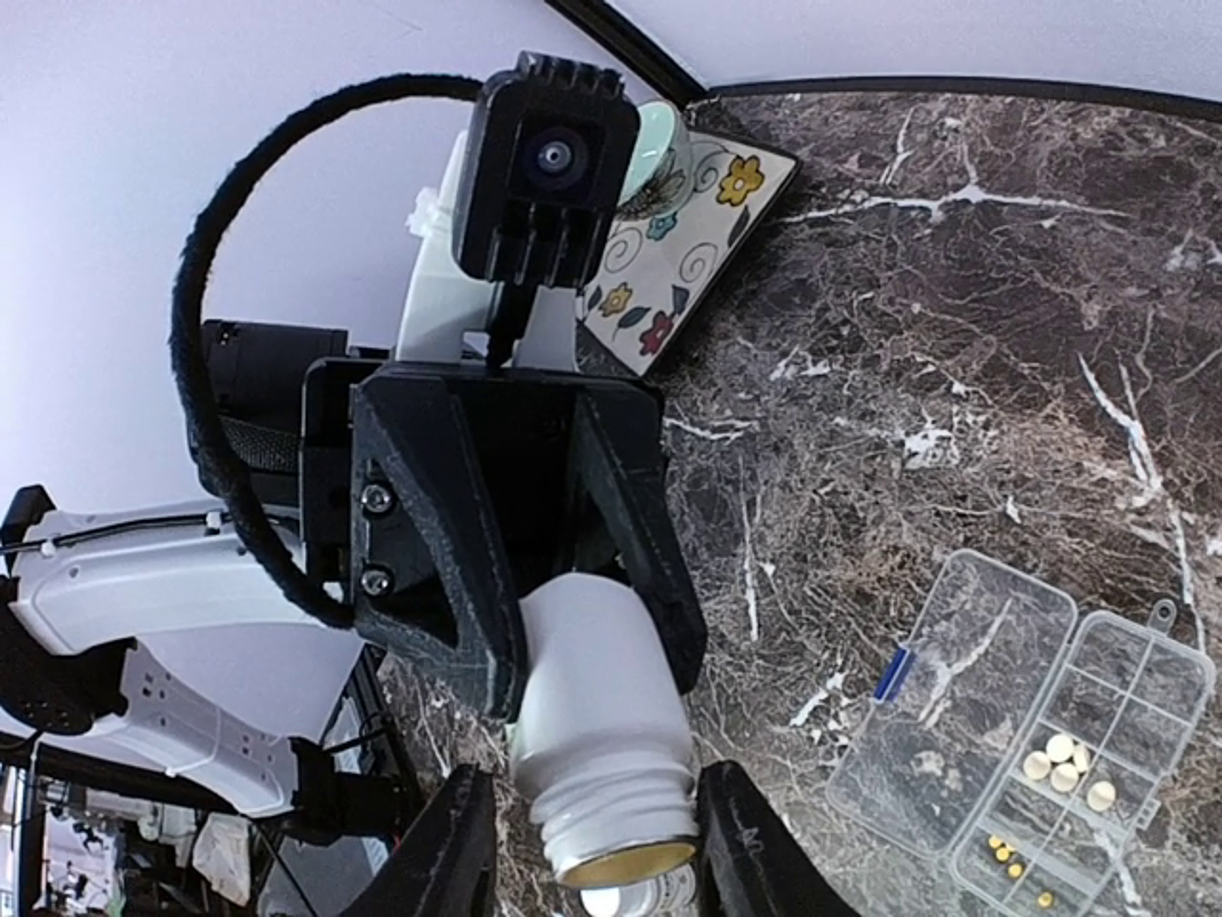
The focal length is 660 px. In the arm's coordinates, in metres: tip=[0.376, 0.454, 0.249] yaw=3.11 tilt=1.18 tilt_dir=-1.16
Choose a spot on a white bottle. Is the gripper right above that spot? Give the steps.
White bottle: at (600, 744)
Where the gripper would land: (595, 792)
Error right in the image ≈ 0.011 m
Error up in the image ≈ 0.006 m
Image right, in the arm's axes = (cos(yaw), sin(yaw)) = (cos(3.11), sin(3.11)) = (-1.000, 0.032)
Image up, in the arm's axes = (-sin(yaw), cos(yaw)) = (-0.032, -1.000)
Move = error right × image right + error up × image up = 0.011 × (-1.000, 0.032) + 0.006 × (-0.032, -1.000) = (-0.011, -0.006) m
Target = tip + move = (0.376, 0.454) + (-0.011, -0.006) = (0.365, 0.448) m
Distance to move = √((-0.011)² + (-0.006)²) = 0.013 m
Lined up (within 0.02 m)? 0.013 < 0.02, so yes
